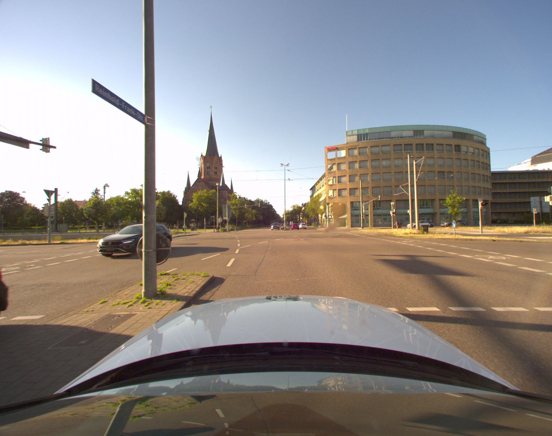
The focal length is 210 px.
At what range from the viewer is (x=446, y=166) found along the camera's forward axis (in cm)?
5249

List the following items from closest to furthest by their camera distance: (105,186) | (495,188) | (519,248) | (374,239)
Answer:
(519,248) < (374,239) < (105,186) < (495,188)

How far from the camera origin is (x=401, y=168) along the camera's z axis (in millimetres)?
52030

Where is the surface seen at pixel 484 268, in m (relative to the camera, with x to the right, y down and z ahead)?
(6.04, 1.50, 6.10)

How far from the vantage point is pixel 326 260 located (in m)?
7.50

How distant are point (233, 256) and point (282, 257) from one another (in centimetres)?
224

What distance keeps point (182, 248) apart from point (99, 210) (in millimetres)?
48712

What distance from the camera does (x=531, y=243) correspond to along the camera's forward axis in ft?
38.5

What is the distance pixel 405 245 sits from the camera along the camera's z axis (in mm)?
11523

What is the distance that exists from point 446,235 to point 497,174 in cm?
7609

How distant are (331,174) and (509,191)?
59471 mm

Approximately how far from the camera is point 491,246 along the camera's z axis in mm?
10512

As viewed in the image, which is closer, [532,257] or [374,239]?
[532,257]

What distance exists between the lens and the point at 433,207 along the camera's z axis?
53.4 metres

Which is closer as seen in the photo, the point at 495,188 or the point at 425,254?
the point at 425,254

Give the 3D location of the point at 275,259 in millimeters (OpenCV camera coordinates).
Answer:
(-159, 1626, 7934)

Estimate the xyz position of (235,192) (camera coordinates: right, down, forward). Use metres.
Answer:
(-14.85, -8.03, 69.49)

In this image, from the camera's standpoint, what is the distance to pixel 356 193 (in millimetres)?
54220

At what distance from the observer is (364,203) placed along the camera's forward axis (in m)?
48.9

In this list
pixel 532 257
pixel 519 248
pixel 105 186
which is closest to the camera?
pixel 532 257

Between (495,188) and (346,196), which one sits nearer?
(346,196)

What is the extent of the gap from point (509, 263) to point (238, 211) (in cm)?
6657

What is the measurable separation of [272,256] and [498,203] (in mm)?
90232
